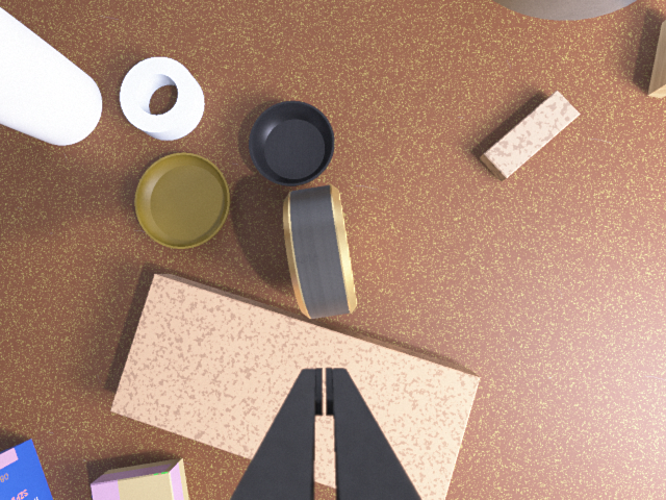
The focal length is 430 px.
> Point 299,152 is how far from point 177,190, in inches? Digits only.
3.9
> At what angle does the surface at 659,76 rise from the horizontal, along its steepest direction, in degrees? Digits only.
90
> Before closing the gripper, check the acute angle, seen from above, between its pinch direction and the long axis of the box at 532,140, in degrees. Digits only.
40
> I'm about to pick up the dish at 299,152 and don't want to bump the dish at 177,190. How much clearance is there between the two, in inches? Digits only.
1.0
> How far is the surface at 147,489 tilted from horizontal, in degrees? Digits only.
0
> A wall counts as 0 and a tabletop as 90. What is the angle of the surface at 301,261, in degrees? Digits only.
82
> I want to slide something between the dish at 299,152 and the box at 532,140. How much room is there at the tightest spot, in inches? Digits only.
4.3
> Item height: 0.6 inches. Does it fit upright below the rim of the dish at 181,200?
No
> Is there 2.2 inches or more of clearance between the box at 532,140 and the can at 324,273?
Yes
